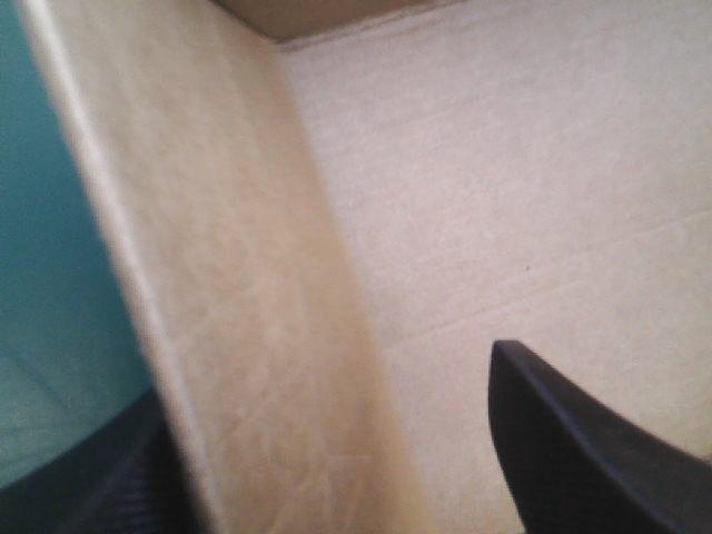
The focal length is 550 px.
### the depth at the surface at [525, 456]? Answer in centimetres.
approximately 9.9 centimetres

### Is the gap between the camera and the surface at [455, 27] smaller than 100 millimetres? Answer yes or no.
no

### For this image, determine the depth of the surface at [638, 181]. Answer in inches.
approximately 7.9 inches

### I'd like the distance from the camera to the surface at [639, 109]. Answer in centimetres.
approximately 19.9 centimetres

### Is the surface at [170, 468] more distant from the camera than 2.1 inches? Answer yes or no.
yes

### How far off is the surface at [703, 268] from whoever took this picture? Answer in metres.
approximately 0.205 metres

